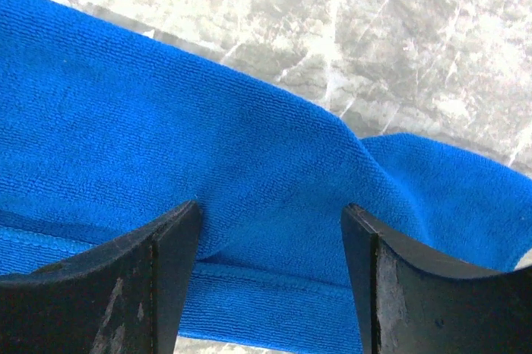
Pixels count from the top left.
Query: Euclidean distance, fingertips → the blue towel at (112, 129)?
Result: The gap is 3.0 in.
